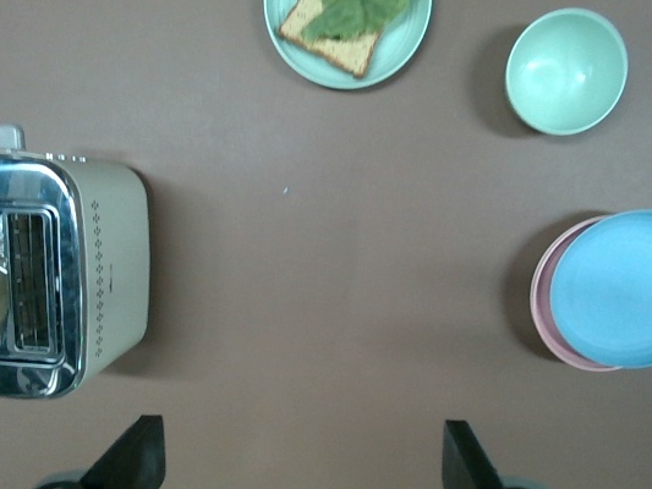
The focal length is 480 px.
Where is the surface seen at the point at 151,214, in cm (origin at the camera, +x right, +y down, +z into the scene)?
(-23.1, -3.9, 63.2)

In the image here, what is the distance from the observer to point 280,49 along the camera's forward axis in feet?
1.91

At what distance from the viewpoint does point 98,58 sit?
2.012 ft

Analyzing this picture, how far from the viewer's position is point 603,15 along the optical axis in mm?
577

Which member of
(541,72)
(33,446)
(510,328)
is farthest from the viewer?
(33,446)

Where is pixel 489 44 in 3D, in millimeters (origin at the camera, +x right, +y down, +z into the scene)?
(202, -245, 587)

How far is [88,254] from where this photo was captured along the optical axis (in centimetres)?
47.7

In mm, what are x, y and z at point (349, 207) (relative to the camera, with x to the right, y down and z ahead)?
(30, -48, 618)

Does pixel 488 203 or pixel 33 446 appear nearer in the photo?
pixel 488 203

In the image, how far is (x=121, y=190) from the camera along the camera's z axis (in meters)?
0.55

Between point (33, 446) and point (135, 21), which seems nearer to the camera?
point (135, 21)

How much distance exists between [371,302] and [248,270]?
16.9 cm

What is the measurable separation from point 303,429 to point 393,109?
1.474ft

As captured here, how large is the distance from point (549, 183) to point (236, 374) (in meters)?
0.49

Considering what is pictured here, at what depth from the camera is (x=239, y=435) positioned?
663 mm

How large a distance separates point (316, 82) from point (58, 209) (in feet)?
1.05

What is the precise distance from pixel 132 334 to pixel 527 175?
0.54 m

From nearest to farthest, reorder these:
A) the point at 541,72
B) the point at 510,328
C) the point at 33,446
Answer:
the point at 541,72 < the point at 510,328 < the point at 33,446

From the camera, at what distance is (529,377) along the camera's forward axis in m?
0.63

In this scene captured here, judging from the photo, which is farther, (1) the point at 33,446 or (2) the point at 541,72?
(1) the point at 33,446

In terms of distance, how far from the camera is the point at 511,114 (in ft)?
1.95

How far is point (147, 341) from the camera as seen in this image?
653 millimetres

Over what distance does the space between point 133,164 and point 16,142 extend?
143mm
